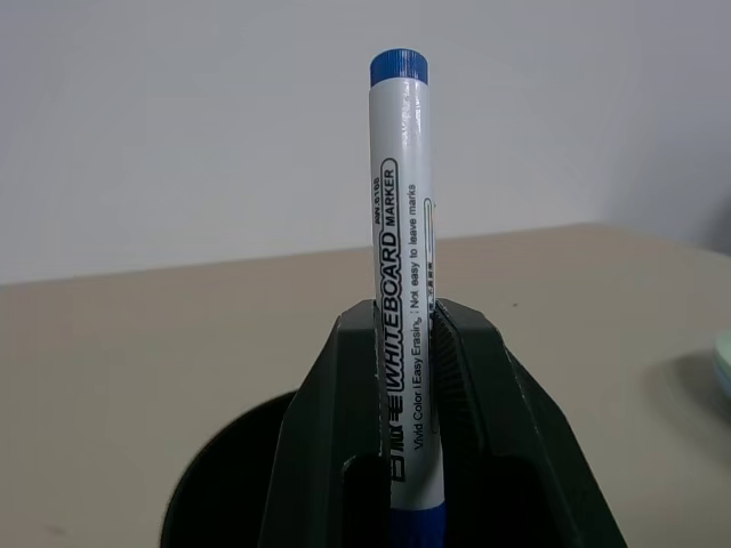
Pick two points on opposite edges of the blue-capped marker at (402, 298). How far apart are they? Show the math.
True size: about 1.2 cm
Opposite edges: (376, 300), (434, 297)
Size in the image = sqrt((434 - 376)^2 + (300 - 297)^2) = 58 px
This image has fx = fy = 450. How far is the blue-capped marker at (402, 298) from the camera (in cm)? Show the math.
Depth = focal length * true size / size in the image = 450 * 1.2 / 58 = 9.3 cm
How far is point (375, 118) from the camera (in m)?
0.091
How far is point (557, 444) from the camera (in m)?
0.061
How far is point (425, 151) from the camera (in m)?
0.090
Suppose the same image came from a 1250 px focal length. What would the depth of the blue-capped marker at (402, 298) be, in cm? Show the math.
Depth = focal length * true size / size in the image = 1250 * 1.2 / 58 = 25.9 cm
